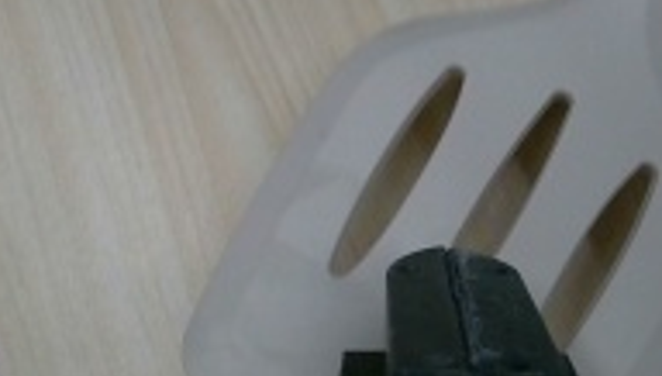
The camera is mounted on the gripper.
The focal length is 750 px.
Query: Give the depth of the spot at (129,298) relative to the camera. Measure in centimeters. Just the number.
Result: 15.9
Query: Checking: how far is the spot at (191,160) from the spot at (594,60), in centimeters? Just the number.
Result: 8.9
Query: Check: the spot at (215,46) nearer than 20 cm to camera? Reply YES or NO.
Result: YES
